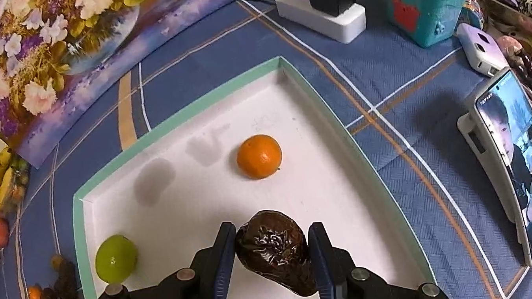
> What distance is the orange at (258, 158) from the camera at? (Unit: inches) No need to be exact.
Approximately 7 in.
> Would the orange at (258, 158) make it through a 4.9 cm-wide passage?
yes
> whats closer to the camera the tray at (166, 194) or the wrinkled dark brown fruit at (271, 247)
The wrinkled dark brown fruit is in front.
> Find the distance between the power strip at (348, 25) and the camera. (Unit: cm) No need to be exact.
Estimated at 22 cm.
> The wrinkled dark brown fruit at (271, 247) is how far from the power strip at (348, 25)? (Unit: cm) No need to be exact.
Best guess: 23 cm.
